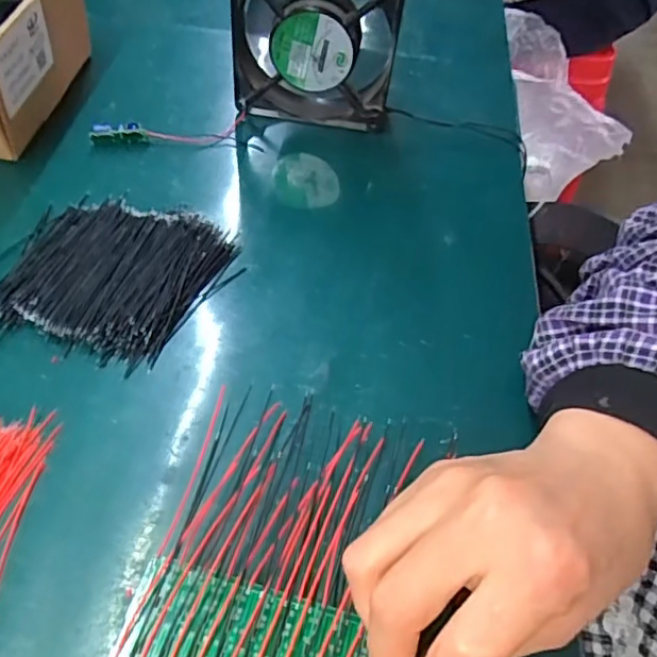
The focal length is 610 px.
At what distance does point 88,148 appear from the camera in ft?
1.477

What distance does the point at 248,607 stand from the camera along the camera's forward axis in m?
0.258

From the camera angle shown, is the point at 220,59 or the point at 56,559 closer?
the point at 56,559

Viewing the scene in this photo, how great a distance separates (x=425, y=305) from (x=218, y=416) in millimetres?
146

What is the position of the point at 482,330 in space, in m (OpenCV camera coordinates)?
(0.092, 0.001, 0.371)

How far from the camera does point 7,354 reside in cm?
33.8

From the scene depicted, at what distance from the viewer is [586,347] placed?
12.13 inches

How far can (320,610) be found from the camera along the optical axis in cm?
25.9

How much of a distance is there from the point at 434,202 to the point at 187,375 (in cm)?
22.2

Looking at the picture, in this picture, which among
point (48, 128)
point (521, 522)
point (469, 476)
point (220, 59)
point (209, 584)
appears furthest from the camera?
point (220, 59)

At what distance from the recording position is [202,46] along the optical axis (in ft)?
1.777

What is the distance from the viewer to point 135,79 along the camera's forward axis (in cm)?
50.7

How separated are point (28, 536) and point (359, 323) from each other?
0.207 metres

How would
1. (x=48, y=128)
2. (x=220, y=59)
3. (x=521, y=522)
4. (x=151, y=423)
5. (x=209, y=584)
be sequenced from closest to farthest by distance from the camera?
1. (x=521, y=522)
2. (x=209, y=584)
3. (x=151, y=423)
4. (x=48, y=128)
5. (x=220, y=59)

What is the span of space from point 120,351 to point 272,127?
24.6cm

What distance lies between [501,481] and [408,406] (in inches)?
4.68

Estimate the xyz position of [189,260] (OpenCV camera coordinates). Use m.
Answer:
(-0.087, -0.043, 0.380)

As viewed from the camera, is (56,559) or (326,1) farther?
(326,1)

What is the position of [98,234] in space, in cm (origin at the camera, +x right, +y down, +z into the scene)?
(-14.7, -6.0, 38.3)

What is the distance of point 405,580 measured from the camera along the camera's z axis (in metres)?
0.211

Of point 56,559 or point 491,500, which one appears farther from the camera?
point 56,559

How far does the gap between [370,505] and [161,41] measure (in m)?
0.453

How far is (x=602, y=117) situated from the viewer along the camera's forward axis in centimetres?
82.4
